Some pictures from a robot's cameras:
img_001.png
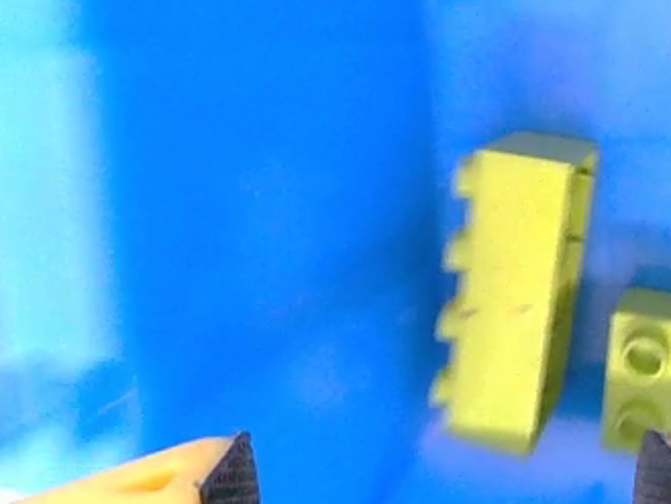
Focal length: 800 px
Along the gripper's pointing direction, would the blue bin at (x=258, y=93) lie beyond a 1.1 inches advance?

yes

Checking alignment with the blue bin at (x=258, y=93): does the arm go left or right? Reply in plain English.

Left, judging by the image.

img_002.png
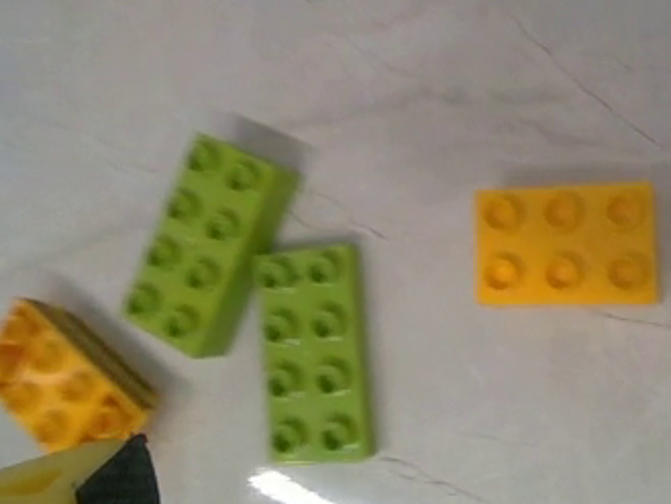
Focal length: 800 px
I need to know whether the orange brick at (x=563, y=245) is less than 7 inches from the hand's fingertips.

yes

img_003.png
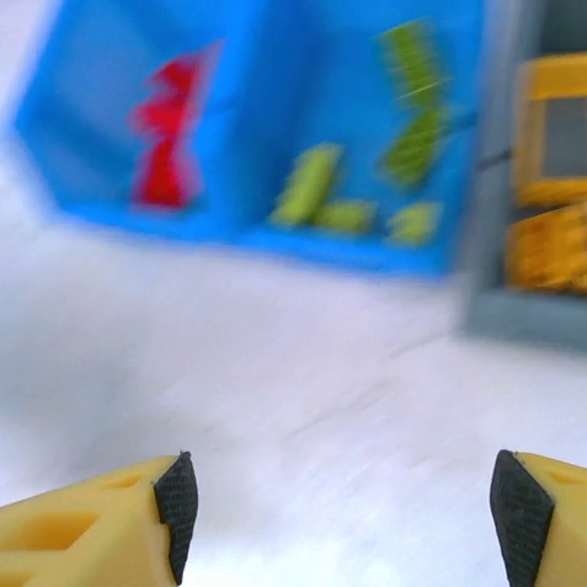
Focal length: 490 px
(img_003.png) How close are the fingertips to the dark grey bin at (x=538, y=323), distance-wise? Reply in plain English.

The gap is 8.4 inches.

